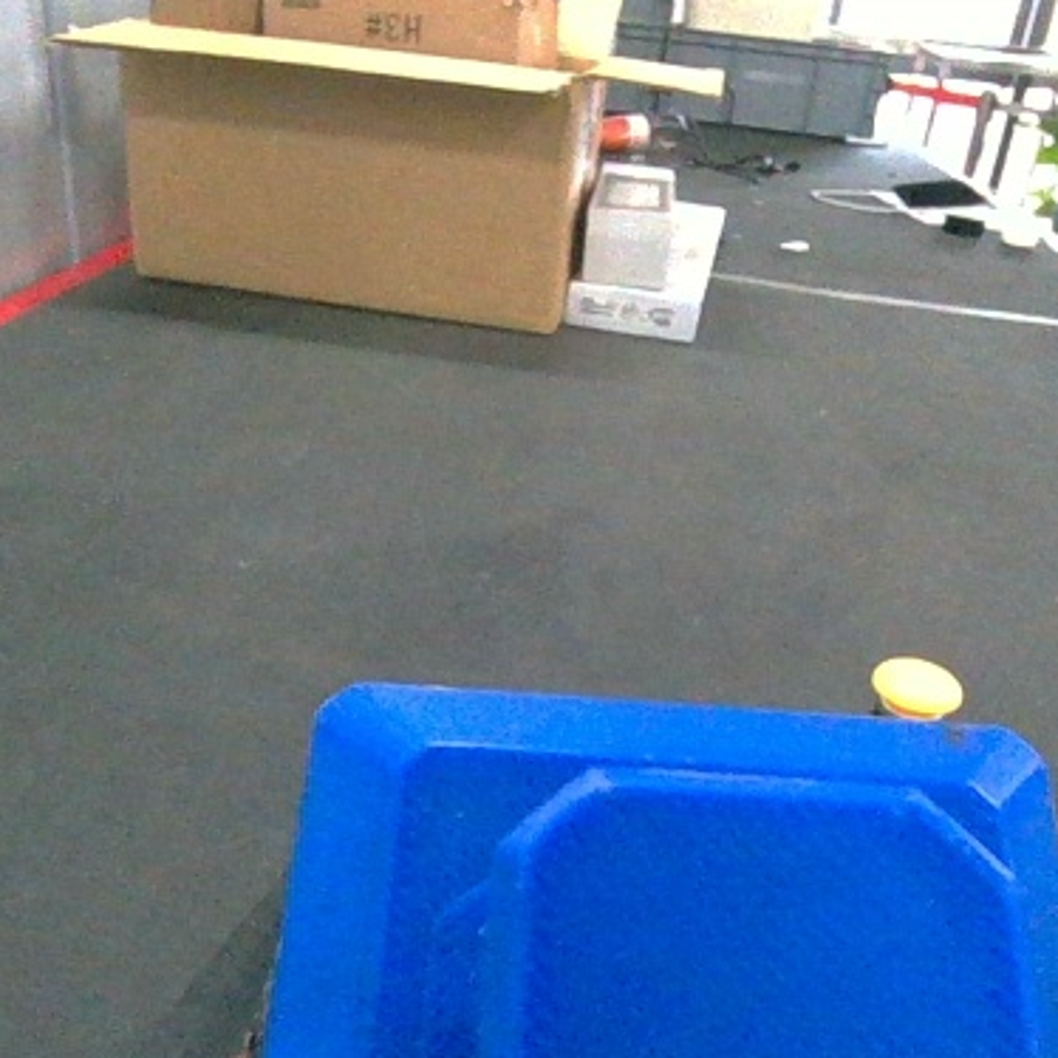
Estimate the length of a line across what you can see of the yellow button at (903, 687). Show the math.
True size ≈ 3.9 cm
Edges: (872, 687), (960, 687)
Size in pixels = 960 - 872 = 88 px
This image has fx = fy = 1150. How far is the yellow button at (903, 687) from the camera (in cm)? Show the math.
Distance from the camera = focal length * true size / size in pixels = 1150 * 3.9 / 88 = 51.0 cm
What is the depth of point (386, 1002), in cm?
6.4
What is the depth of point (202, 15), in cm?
115.1
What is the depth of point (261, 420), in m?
0.929
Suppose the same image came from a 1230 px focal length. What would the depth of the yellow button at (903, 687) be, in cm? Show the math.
Distance from the camera = focal length * true size / size in pixels = 1230 * 3.9 / 88 = 54.5 cm
